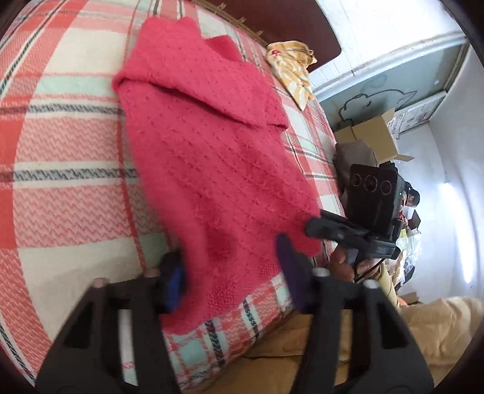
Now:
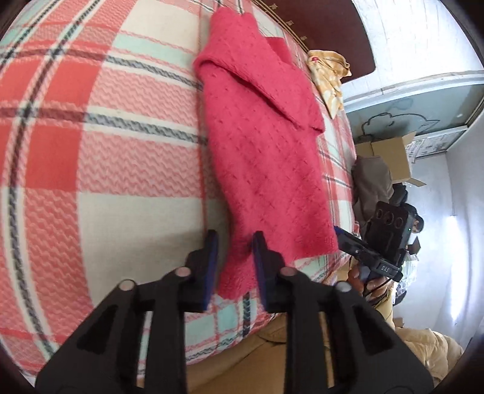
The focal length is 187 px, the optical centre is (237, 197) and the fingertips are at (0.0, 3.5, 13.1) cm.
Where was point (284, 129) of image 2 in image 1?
[229, 134]
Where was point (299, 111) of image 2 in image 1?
[251, 109]
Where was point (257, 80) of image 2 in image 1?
[185, 85]
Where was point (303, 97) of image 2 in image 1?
[256, 93]
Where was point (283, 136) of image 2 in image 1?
[228, 141]
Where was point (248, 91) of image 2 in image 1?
[177, 101]
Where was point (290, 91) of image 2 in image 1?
[236, 90]
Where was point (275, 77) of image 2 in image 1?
[213, 78]
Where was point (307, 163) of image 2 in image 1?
[268, 165]
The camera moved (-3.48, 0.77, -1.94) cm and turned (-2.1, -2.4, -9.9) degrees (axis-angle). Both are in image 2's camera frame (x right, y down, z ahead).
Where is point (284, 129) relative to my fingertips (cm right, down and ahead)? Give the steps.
Match in image 1: (229, 134)
Lens distortion: too large to triangulate
Depth by eye ≈ 17.0 cm
Right of the camera ≈ 4.5 cm
Down from the camera ≈ -6.7 cm
From the fingertips = (right, down, depth) - fingertips = (4.5, -6.7, 17.0) - (0.0, 3.5, 13.1) = (4.5, -10.2, 3.9) cm
Would the fingertips close on that exact spot? no
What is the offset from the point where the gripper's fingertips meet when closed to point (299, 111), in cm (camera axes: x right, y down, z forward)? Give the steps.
Match in image 1: (251, 109)
Lens distortion: too large to triangulate
Depth by eye ≈ 19.2 cm
Right of the camera ≈ 7.1 cm
Down from the camera ≈ -10.0 cm
From the fingertips = (right, down, depth) - fingertips = (7.1, -10.0, 19.2) - (0.0, 3.5, 13.1) = (7.1, -13.5, 6.1) cm
Would the fingertips close on that exact spot? no
